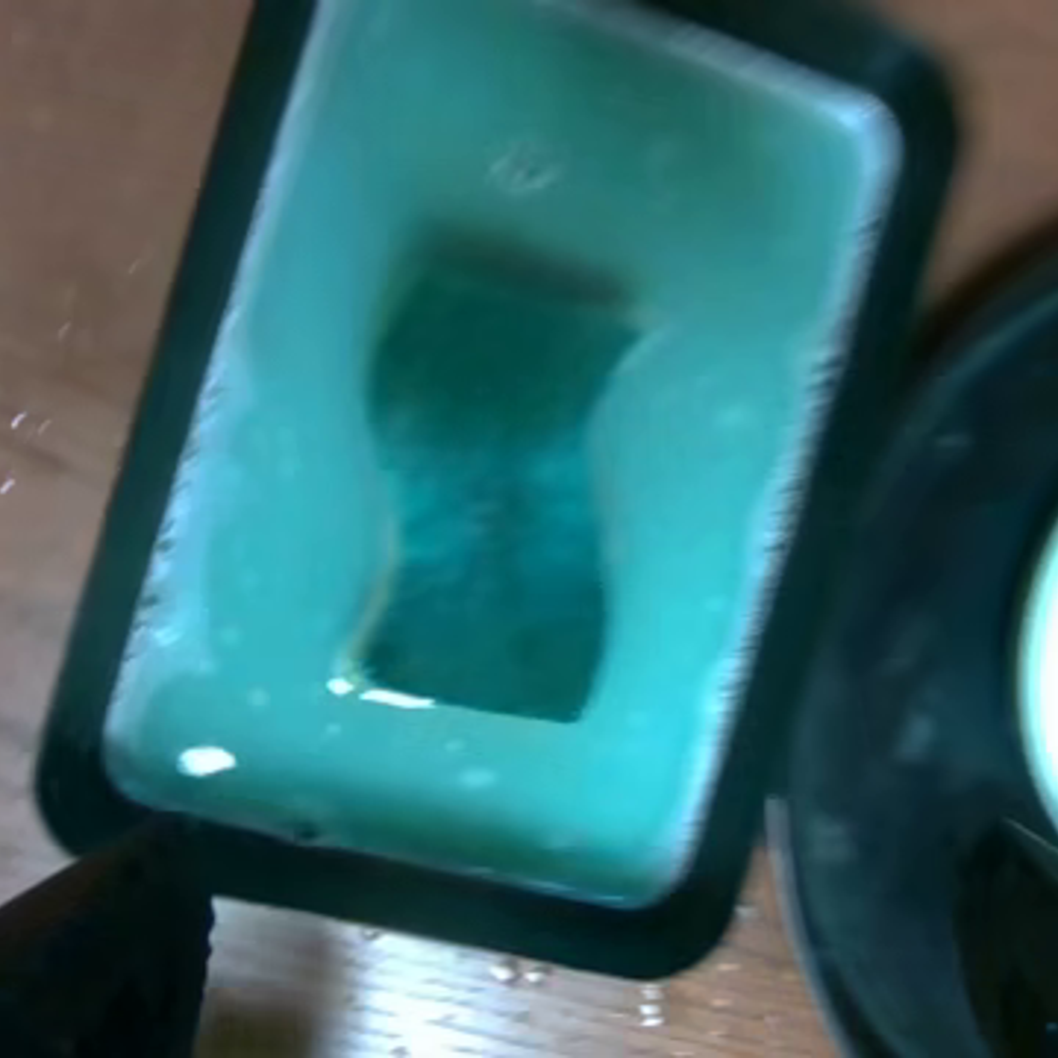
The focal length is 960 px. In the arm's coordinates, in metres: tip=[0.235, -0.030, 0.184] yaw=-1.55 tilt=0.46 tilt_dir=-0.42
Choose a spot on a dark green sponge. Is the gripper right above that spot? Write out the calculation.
Dark green sponge: pixel (506, 339)
Where the gripper would land: (445, 625)
Error right in the image ≈ 0.018 m
Error up in the image ≈ 0.081 m
Image right, in the arm's axes = (cos(yaw), sin(yaw)) = (cos(-1.55), sin(-1.55)) = (0.021, -1.000)
Image up, in the arm's axes = (-sin(yaw), cos(yaw)) = (1.000, 0.021)
Move = error right × image right + error up × image up = 0.018 × (0.021, -1.000) + 0.081 × (1.000, 0.021) = (0.081, -0.016) m
Goal = tip + move = (0.235, -0.030) + (0.081, -0.016) = (0.316, -0.046) m
Distance to move = √(0.081² + (-0.016)²) = 0.083 m
Lined up (within 0.02 m)? 0.083 ≥ 0.02, so no
